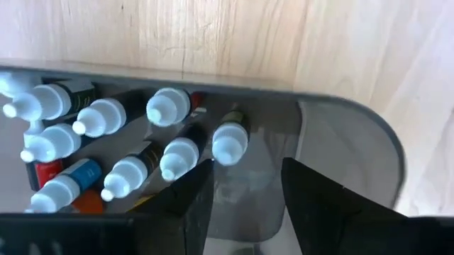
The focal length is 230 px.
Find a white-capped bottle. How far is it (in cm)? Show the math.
Pixel: (57, 99)
Opposite edges: (46, 85), (52, 119)
Apparent size = sqrt((52 - 46)^2 + (119 - 85)^2) = 35 px
Real size: about 1.7 cm
Depth = focal length * real size / apparent size = 230 * 1.7 / 35 = 11.2 cm
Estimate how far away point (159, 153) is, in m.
0.151
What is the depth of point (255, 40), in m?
0.132
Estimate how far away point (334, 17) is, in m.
0.125
